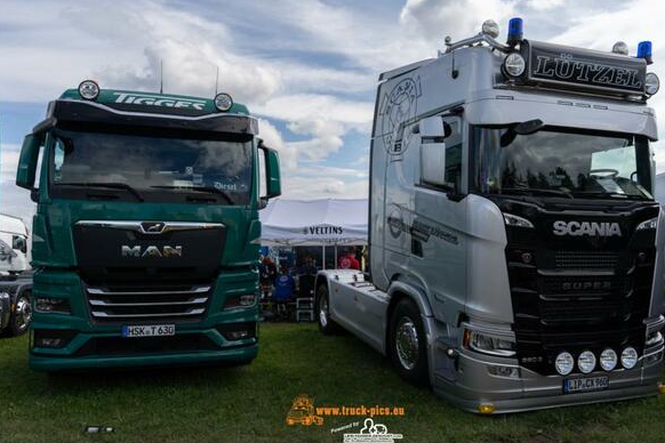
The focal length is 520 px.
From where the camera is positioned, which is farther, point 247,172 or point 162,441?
point 247,172

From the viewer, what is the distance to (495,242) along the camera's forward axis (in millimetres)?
4457

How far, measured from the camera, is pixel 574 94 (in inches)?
197

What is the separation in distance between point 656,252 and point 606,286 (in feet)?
2.18

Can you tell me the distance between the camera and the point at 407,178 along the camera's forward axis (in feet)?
18.8

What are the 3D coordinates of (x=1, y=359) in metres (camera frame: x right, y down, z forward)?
(-4.49, 1.87, 7.22)

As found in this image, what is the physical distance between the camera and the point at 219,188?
5635 mm

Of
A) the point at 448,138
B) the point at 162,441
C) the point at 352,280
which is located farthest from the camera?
the point at 352,280

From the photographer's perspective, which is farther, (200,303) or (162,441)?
(200,303)

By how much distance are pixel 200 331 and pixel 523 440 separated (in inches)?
128

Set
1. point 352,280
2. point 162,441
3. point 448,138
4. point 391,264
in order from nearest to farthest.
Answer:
1. point 162,441
2. point 448,138
3. point 391,264
4. point 352,280

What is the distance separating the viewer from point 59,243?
5.20m

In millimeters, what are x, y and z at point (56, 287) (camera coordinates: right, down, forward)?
(-2709, 646, 5208)

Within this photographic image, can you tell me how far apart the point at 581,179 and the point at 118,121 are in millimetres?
4636

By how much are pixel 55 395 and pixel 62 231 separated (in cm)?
170

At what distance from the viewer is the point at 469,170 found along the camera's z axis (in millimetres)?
4703

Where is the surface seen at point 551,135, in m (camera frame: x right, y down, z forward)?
(2.06, -0.81, 4.86)

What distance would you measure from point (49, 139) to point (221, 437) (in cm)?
343

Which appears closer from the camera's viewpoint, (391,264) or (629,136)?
(629,136)

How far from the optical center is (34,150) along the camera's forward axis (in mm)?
5487

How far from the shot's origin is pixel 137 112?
5530mm

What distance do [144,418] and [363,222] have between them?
10308mm

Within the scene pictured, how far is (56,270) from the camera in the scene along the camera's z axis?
5.27m
